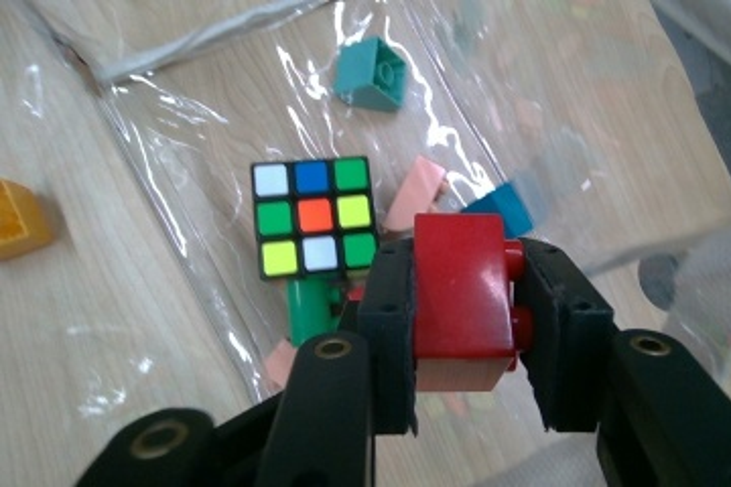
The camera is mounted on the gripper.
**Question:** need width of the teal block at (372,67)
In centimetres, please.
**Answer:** 4.1 centimetres

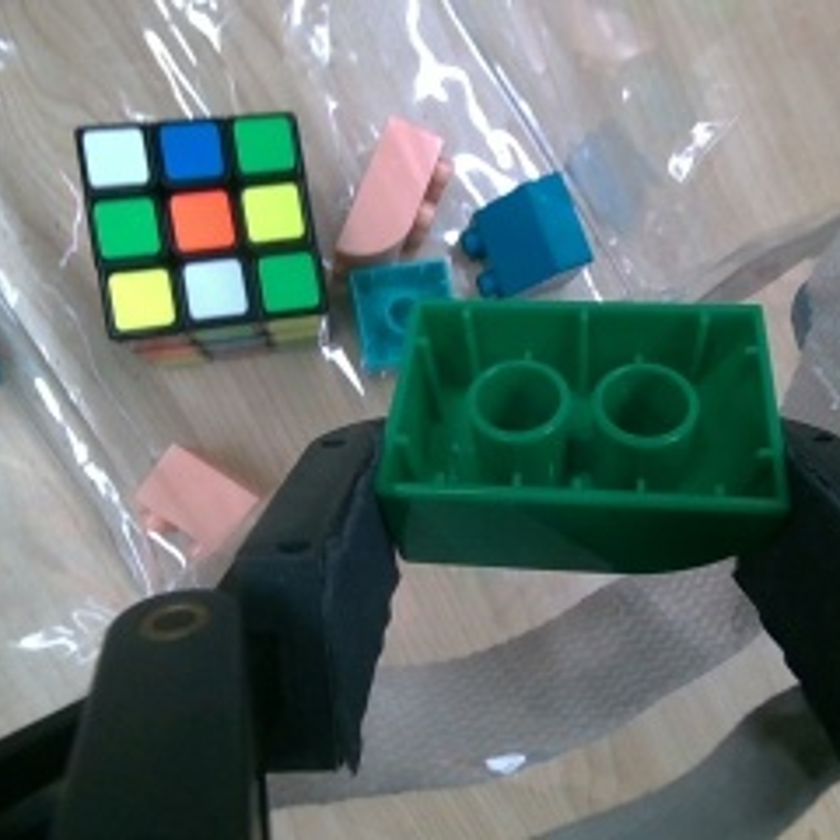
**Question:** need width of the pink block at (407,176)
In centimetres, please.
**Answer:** 2.3 centimetres

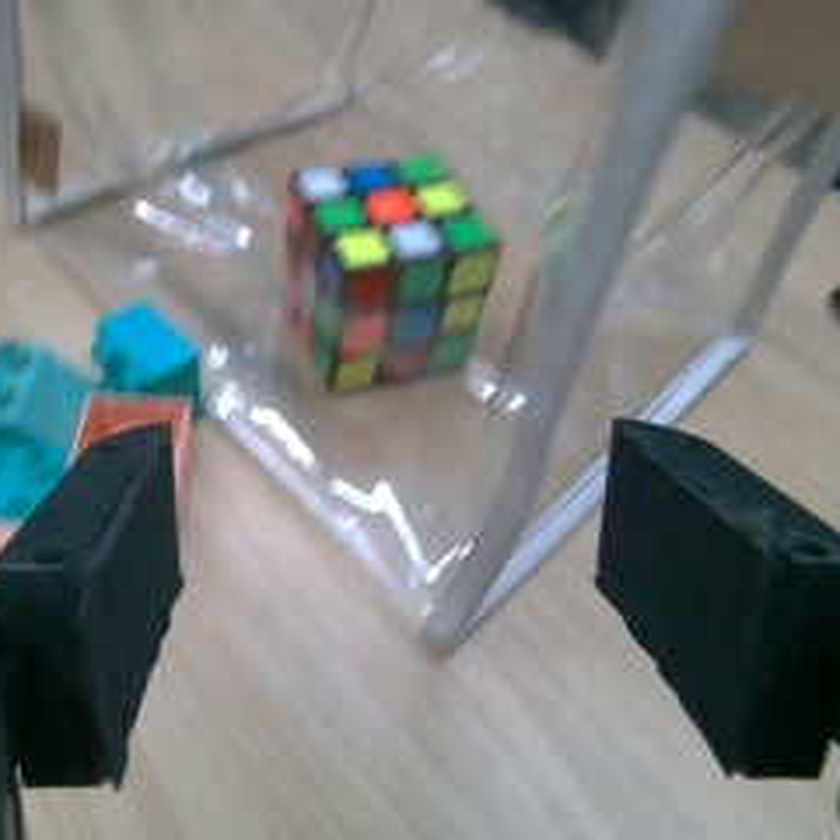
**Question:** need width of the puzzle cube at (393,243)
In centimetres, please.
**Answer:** 7.5 centimetres

